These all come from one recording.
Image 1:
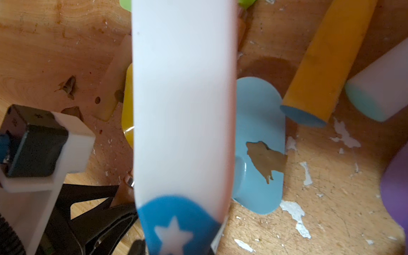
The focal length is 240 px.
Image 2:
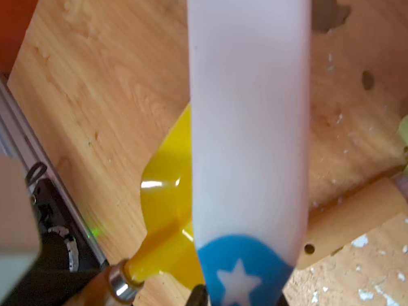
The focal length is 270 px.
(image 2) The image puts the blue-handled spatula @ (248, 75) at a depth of 0.071 metres.
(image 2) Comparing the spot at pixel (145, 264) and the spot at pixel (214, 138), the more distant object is the spot at pixel (145, 264).
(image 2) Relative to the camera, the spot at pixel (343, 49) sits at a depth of 0.186 metres.
